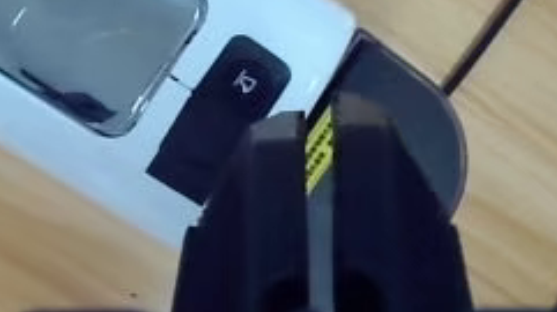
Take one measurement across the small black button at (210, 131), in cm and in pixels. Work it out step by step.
Physical size ~ 4.7 cm
Opposite edges: (173, 188), (264, 51)
Size in the image = sqrt((264 - 173)**2 + (188 - 51)**2) = 164 px
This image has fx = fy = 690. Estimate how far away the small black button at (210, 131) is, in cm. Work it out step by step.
Distance = focal length * physical size / size in the image = 690 * 4.7 / 164 = 19.8 cm
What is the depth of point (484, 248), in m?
0.44
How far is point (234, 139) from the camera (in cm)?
19.4
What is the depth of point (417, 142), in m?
0.25
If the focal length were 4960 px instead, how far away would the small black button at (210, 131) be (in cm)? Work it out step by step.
Distance = focal length * physical size / size in the image = 4960 * 4.7 / 164 = 142.1 cm
